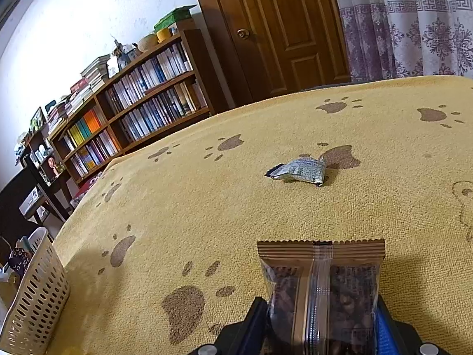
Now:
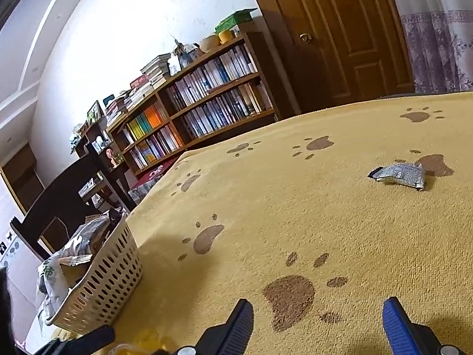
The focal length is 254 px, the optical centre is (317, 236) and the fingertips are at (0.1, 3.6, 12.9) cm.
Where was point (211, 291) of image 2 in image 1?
[121, 305]
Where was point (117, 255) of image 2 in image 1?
[42, 275]
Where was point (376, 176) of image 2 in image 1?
[273, 174]
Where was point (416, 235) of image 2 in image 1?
[308, 235]
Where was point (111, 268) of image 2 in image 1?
[38, 288]
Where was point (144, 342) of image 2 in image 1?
out of view
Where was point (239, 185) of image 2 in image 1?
[153, 192]
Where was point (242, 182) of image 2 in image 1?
[156, 188]
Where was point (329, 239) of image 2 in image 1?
[222, 245]
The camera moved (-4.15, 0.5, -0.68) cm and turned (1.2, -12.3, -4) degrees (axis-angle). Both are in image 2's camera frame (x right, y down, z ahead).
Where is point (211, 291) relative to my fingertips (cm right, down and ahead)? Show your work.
Same point in image 1: (121, 305)
Lens distortion: too large to triangulate
Estimated depth ≈ 20.2 cm
Right of the camera ≈ -9.2 cm
Down from the camera ≈ 4.7 cm
Offset = (right, down, depth) - fingertips = (-9.2, 4.7, 20.2) - (0.1, 3.6, 12.9) = (-9.3, 1.1, 7.3) cm
Would the fingertips close on that exact spot? no
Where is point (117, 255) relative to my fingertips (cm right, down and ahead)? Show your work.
Same point in image 1: (42, 275)
Lens distortion: too large to triangulate
Estimated depth ≈ 19.9 cm
Right of the camera ≈ -20.4 cm
Down from the camera ≈ 1.9 cm
Offset = (right, down, depth) - fingertips = (-20.4, 1.9, 19.9) - (0.1, 3.6, 12.9) = (-20.5, -1.7, 7.0) cm
Would the fingertips close on that exact spot? no
